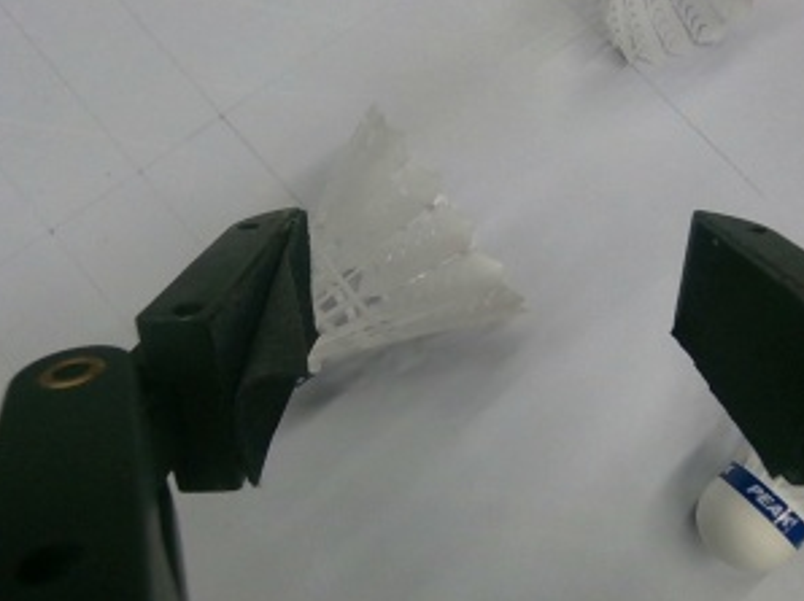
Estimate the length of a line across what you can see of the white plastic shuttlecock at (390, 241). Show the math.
True span ≈ 5.1 cm
Endpoints: (358, 130), (417, 335)
Span in the image = sqrt((417 - 358)^2 + (335 - 130)^2) = 213 px
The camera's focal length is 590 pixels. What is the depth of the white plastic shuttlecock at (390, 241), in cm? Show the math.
Depth = focal length * true span / span in the image = 590 * 5.1 / 213 = 14.1 cm
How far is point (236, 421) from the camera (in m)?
0.077
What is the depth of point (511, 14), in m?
0.208
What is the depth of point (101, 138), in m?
0.181
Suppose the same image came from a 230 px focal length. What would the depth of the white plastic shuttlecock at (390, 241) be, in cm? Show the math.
Depth = focal length * true span / span in the image = 230 * 5.1 / 213 = 5.5 cm
